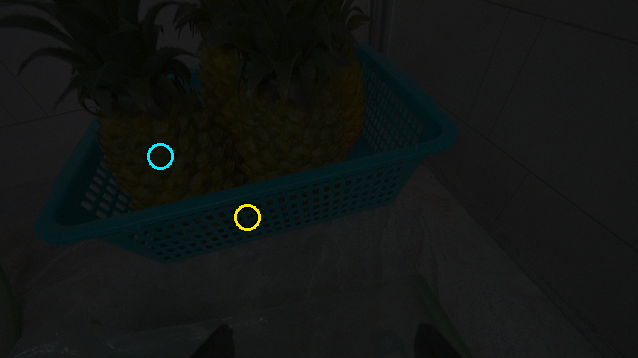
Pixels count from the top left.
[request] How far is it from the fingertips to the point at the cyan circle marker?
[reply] 19.0 cm.
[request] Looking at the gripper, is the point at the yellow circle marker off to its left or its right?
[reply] Left.
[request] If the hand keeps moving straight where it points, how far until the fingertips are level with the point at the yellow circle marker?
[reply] 14.2 cm.
